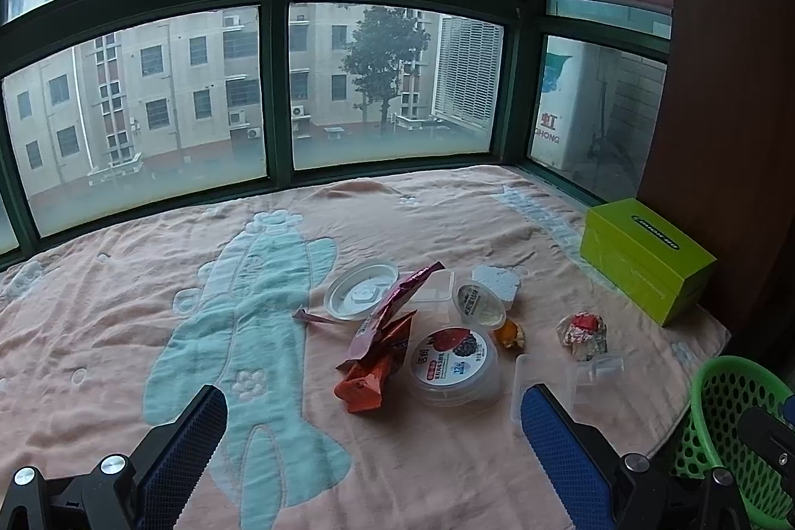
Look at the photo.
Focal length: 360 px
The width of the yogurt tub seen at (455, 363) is 85 millimeters.
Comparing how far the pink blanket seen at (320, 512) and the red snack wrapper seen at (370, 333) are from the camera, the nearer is the pink blanket.
